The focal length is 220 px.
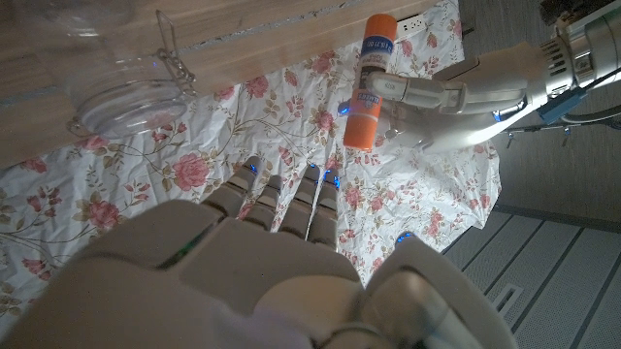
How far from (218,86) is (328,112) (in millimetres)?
302

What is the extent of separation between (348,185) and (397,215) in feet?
0.781

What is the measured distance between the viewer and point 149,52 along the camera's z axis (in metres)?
0.168

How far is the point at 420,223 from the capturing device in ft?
2.794

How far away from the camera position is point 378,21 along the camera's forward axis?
0.607ft

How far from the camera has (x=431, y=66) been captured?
2.615 ft

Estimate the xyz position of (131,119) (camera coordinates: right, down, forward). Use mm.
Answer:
(-141, -44, 168)

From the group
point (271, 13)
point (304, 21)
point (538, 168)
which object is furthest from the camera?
point (538, 168)

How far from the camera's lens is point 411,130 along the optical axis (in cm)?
23.2

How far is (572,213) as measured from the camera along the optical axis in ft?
5.007

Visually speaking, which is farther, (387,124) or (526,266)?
(526,266)

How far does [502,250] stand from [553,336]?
1.994ft

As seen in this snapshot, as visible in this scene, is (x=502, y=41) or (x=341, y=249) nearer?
(x=341, y=249)

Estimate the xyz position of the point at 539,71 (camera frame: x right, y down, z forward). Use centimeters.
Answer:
(18.7, -8.5, 18.1)

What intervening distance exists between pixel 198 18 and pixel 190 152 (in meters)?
0.356

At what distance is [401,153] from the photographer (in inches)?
29.32

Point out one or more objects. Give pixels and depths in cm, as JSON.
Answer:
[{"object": "jar", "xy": [127, 87], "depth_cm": 15.4}]

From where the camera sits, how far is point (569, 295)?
3.990 ft
